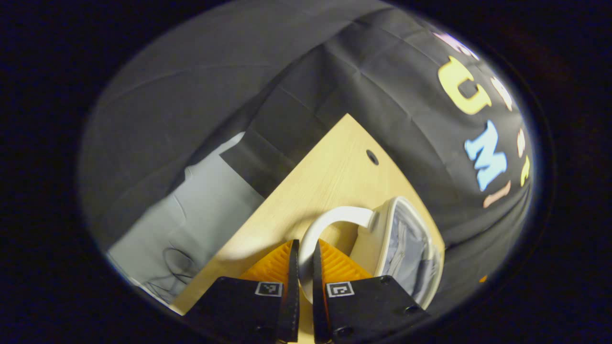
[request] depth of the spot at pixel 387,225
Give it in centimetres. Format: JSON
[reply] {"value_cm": 16.3}
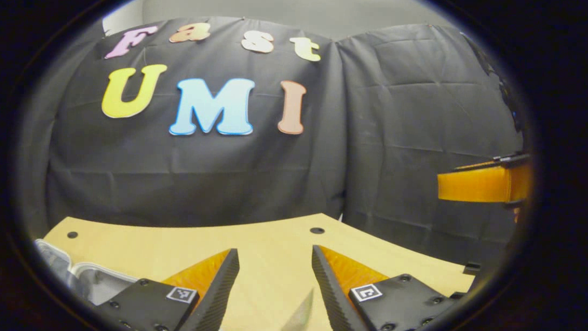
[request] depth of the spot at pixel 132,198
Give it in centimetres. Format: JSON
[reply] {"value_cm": 50.9}
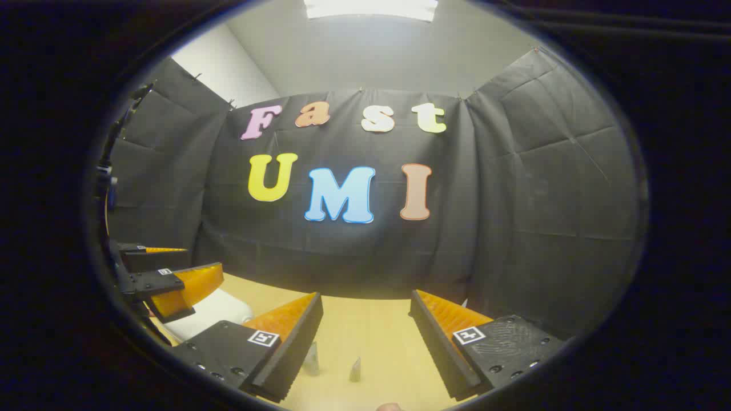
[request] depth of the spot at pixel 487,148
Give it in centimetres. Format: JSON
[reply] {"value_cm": 69.9}
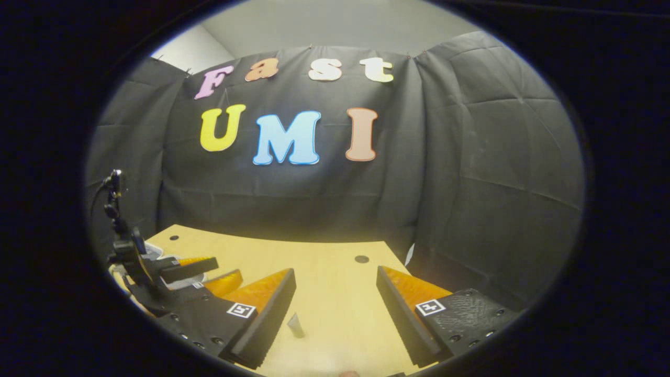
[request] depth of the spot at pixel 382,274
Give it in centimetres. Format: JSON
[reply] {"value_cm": 13.0}
